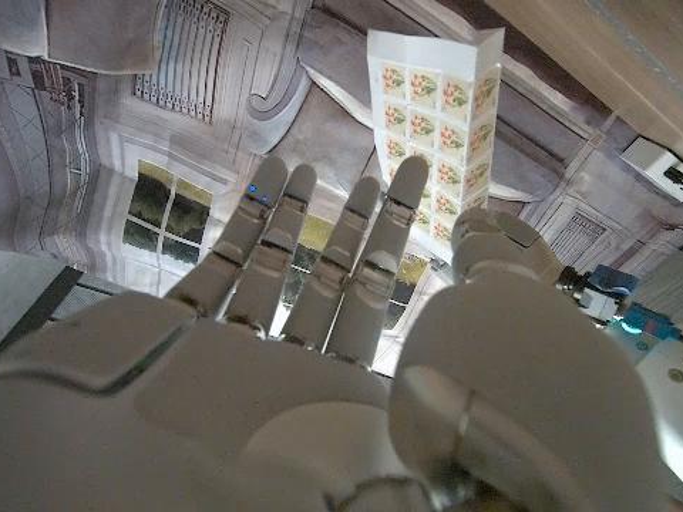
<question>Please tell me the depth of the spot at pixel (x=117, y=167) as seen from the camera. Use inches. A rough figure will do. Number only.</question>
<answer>26</answer>
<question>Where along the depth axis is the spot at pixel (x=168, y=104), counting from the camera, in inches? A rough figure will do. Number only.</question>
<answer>23</answer>
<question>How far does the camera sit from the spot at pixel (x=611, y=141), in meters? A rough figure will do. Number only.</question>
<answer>0.67</answer>
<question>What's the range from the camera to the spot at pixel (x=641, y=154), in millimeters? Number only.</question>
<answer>653</answer>
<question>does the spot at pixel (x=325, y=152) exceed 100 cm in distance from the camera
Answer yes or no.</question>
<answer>No.</answer>
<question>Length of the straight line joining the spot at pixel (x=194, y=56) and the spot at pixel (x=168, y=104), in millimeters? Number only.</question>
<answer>101</answer>
